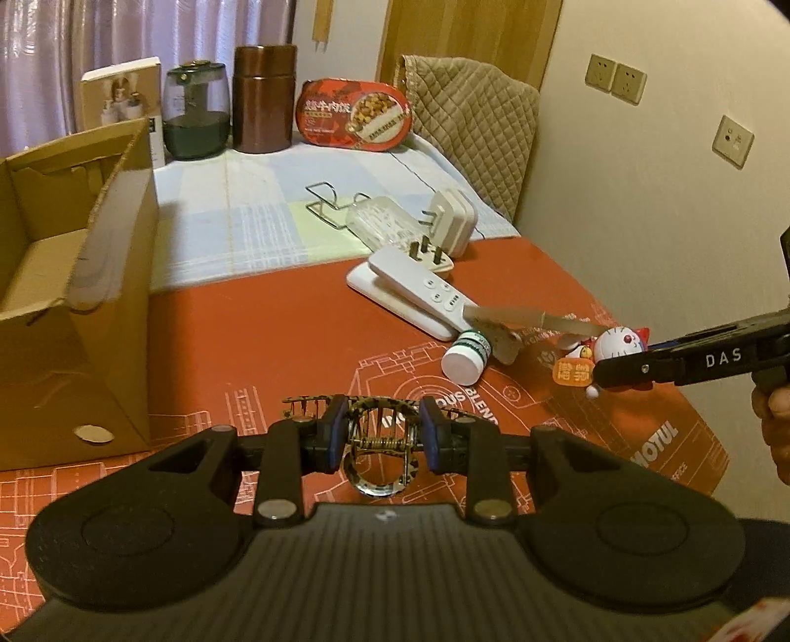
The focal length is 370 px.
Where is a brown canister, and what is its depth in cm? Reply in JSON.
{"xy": [264, 72], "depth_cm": 48.4}
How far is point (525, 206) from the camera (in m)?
1.035
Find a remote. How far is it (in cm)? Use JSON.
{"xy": [360, 279], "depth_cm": 33.8}
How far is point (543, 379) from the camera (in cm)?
29.5
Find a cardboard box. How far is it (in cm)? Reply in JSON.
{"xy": [78, 199], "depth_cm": 32.1}
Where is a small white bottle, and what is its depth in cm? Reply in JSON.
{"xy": [464, 359], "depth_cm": 26.3}
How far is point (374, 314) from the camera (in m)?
0.325
